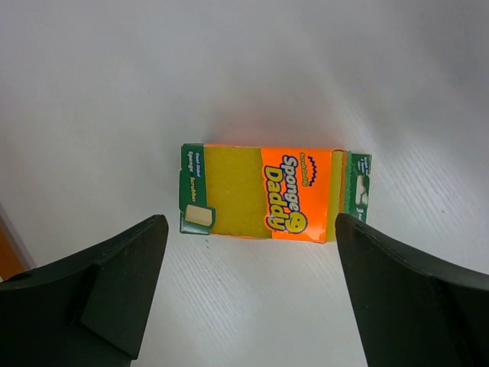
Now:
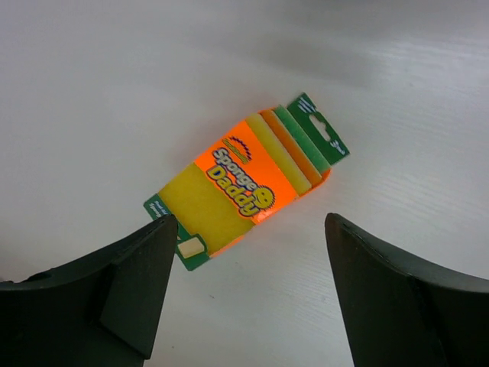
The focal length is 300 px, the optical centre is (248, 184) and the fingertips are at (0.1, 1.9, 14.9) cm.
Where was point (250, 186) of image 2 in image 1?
[293, 206]
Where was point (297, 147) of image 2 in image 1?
[343, 199]
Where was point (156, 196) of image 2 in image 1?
[200, 148]
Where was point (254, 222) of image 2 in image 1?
[272, 235]
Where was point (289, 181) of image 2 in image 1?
[326, 226]
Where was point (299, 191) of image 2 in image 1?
[326, 239]
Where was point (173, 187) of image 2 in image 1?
[223, 153]
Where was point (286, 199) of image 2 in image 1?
[312, 238]
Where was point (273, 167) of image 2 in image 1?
[323, 206]
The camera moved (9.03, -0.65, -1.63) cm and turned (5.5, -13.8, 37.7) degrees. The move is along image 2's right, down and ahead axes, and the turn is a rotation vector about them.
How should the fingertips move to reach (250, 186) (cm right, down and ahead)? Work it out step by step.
In image 1: (293, 206)
Lens distortion: small
With the camera's turn undone = (293, 206) rotated by (-5.5, 13.8, -37.7) degrees = (381, 177)
Shift in x = 381 - 250 = 131 px
Pixels from centre = 381 - 248 = 133 px
Depth = (focal length × move right - pixels from centre × move ahead) / shift = (300 × 9.03 - 133 × (-1.63)) / 131 = (2709 - (-216.79)) / 131 = 2925.79 / 131 = 22.3 cm
Right of the camera = (x - centre x) × depth / focal length = (250 - 248) × 22.3 / 300 = 0.1 cm
Down from the camera = (y - centre y) × depth / focal length = (186 - 184) × 22.3 / 300 = 0.1 cm
Offset = (right, down, depth) - fingertips = (0.1, 0.1, 22.3) - (0.1, 1.9, 14.9) = (0.0, -1.8, 7.4) cm
Would closing now pinch that exact spot? no
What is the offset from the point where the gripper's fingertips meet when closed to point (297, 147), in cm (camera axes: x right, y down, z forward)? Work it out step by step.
In image 1: (343, 199)
Lens distortion: small
With the camera's turn undone = (343, 199) rotated by (-5.5, 13.8, -37.7) degrees = (423, 136)
Shift in x = 423 - 297 = 126 px
Pixels from centre = 423 - 248 = 175 px
Depth = (focal length × move right - pixels from centre × move ahead) / shift = (300 × 9.03 - 175 × (-1.63)) / 126 = (2709 - (-285.25)) / 126 = 2994.25 / 126 = 23.8 cm
Right of the camera = (x - centre x) × depth / focal length = (297 - 248) × 23.8 / 300 = 3.9 cm
Down from the camera = (y - centre y) × depth / focal length = (147 - 184) × 23.8 / 300 = -2.9 cm
Offset = (right, down, depth) - fingertips = (3.9, -2.9, 23.8) - (0.1, 1.9, 14.9) = (3.8, -4.8, 8.9) cm
Would closing now pinch that exact spot? no
